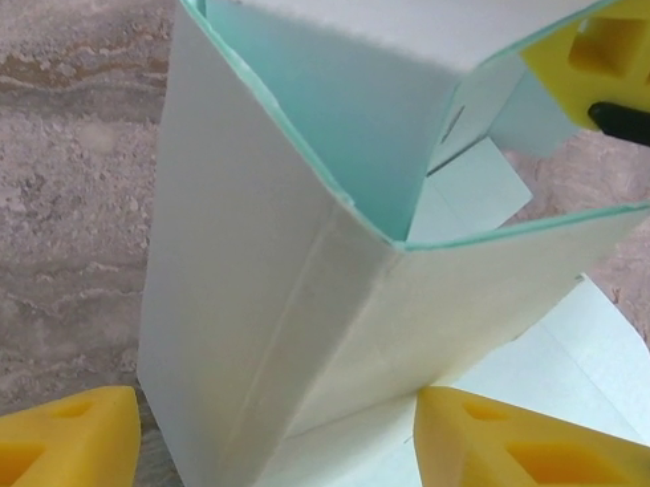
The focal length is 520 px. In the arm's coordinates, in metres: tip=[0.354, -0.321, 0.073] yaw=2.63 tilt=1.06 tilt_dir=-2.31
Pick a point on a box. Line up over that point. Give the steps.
Box: pixel (236, 299)
Spot straight below the gripper: (276, 415)
Offset right in the picture ≈ -0.016 m
Offset up in the picture ≈ 0.010 m
Picture right, in the arm's axes = (cos(yaw), sin(yaw)) = (cos(2.63), sin(2.63)) = (-0.872, 0.490)
Picture up, in the arm's axes = (-sin(yaw), cos(yaw)) = (-0.490, -0.872)
Move = offset right × picture right + offset up × picture up = -0.016 × (-0.872, 0.490) + 0.010 × (-0.490, -0.872) = (0.009, -0.017) m
New position = tip + move = (0.354, -0.321) + (0.009, -0.017) = (0.363, -0.338) m
Distance to move = √(0.009² + (-0.017)²) = 0.019 m
Lined up to begin with (within 0.02 m)? 0.019 < 0.02, so yes
